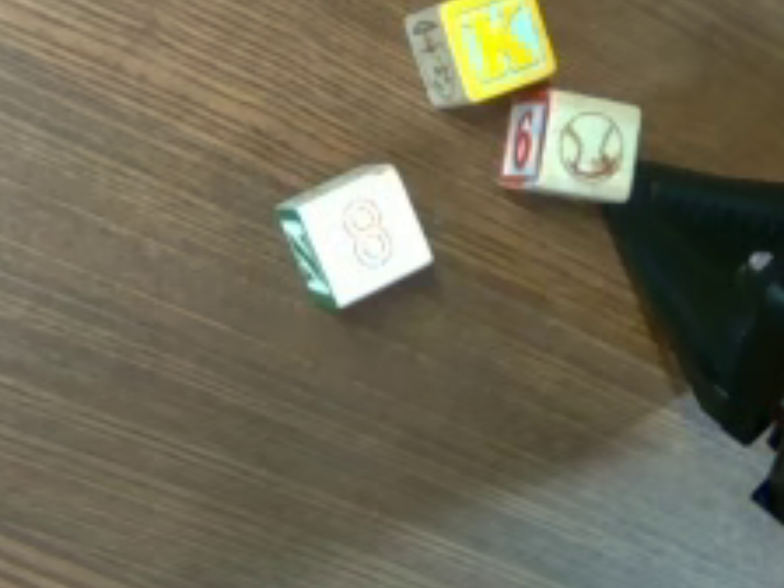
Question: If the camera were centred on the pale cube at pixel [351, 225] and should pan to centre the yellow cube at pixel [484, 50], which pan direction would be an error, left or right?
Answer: left

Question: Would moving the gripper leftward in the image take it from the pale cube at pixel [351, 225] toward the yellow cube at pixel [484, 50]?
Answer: no

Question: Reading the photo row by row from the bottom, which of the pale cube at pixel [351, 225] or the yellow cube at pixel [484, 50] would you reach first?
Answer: the pale cube

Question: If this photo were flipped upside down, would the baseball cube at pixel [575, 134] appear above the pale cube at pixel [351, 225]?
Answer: no

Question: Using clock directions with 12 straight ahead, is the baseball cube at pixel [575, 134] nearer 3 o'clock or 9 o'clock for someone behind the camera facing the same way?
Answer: 3 o'clock

